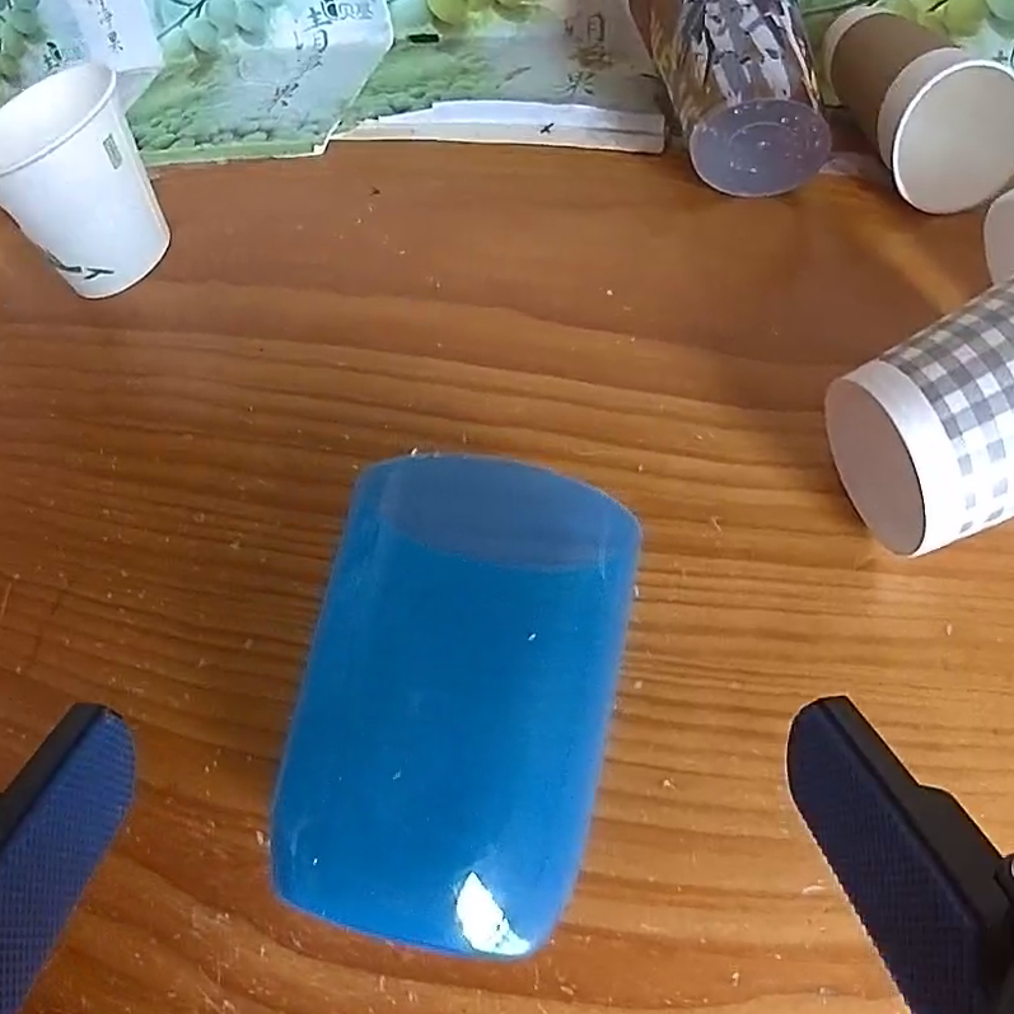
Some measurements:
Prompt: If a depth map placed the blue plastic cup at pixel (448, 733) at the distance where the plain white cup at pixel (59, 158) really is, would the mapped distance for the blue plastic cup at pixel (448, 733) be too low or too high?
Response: too high

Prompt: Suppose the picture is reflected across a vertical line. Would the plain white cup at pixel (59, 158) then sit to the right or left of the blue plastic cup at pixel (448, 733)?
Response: right

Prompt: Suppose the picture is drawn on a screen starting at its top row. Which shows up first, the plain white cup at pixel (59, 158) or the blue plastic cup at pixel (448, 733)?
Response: the plain white cup

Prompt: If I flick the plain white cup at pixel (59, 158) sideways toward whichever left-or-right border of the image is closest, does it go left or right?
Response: left

